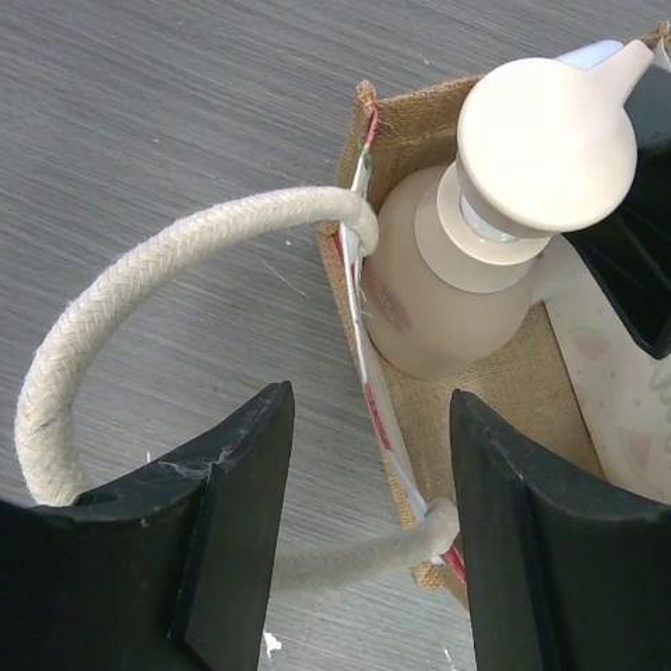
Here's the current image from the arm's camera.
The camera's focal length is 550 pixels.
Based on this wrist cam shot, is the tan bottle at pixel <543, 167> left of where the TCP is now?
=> no
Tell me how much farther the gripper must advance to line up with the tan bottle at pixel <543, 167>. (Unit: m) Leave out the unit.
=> 0.039
